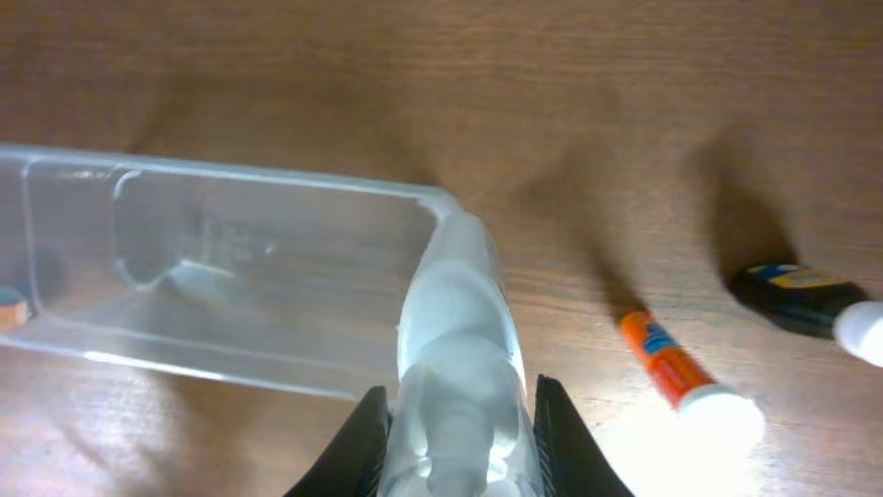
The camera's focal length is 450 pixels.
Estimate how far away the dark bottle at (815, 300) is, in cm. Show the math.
Actual size ≈ 3.9 cm
Edges: (802, 333), (826, 274)
Apparent size = √((826 − 802)² + (333 − 274)²) = 64 px
Distance from the camera = focal length × actual size ÷ apparent size = 450 × 3.9 ÷ 64 = 27.4 cm
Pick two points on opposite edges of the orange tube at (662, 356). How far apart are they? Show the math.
Actual size ≈ 2.4 cm
Edges: (648, 371), (676, 343)
Apparent size = √((676 − 648)² + (371 − 343)²) = 40 px
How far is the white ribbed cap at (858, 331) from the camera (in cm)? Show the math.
Actual size ≈ 2.8 cm
Edges: (858, 303), (858, 356)
Apparent size = 356 − 303 = 53 px
Distance from the camera = focal length × actual size ÷ apparent size = 450 × 2.8 ÷ 53 = 23.8 cm
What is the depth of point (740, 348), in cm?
33.6
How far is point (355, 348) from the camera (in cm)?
37.6
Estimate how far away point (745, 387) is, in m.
0.341
